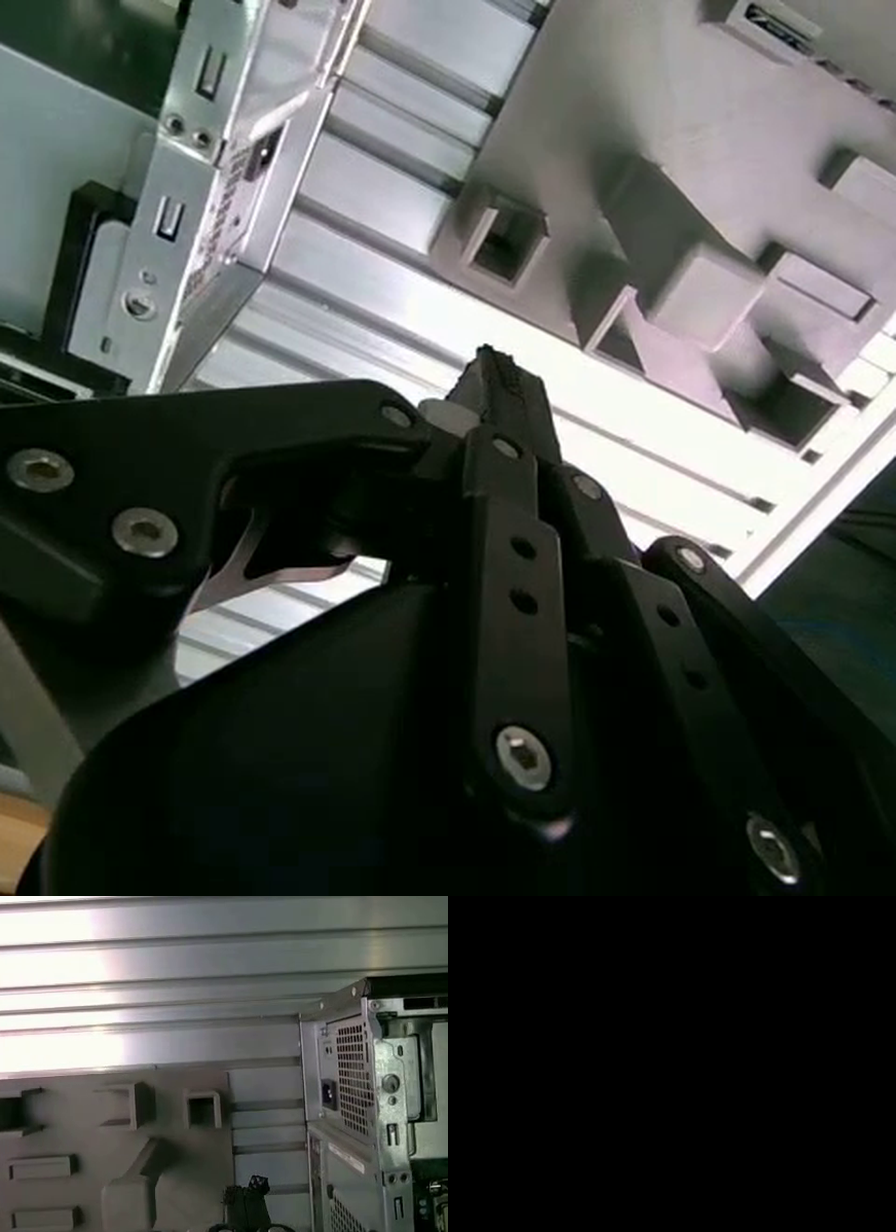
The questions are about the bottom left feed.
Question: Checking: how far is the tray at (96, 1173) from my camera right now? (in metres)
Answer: That's 0.369m.

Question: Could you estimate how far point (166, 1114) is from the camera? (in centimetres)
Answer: I'd estimate 37.2cm.

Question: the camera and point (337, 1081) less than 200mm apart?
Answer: nope

